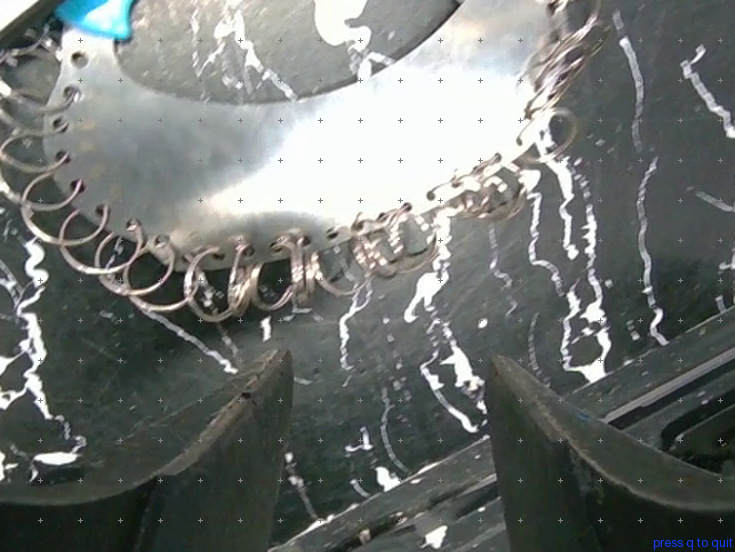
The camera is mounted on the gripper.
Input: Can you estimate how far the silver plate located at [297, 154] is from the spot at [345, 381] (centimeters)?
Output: ~8.8 cm
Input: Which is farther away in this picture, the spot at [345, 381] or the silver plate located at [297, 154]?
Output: the spot at [345, 381]
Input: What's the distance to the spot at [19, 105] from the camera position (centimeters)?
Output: ~17.6 cm
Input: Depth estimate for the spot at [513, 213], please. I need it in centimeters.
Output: ~23.1 cm
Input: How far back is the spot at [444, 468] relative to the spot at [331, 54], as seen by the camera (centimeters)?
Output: ~6.2 cm
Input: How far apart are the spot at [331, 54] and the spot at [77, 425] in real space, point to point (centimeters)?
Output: ~15.1 cm
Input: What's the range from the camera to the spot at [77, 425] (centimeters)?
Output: ~20.7 cm
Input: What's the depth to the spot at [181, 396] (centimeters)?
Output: ~21.5 cm
